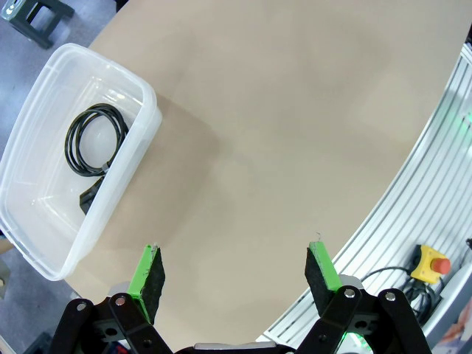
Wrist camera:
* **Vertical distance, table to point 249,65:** 0 millimeters
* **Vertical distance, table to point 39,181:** 25 millimeters
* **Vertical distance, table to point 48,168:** 19 millimeters
